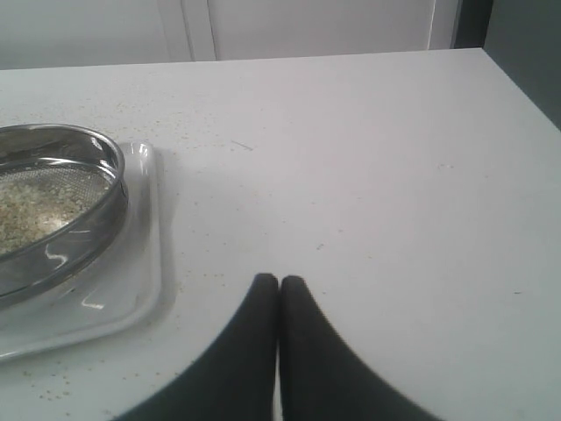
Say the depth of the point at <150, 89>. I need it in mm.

~635 mm.

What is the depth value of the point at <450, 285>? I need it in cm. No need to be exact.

~32 cm.

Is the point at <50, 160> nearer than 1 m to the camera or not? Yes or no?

Yes.

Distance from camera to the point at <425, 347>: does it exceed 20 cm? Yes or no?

Yes.

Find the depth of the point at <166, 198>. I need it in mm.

~420 mm.

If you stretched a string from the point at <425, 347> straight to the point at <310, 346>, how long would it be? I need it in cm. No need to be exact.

~23 cm.

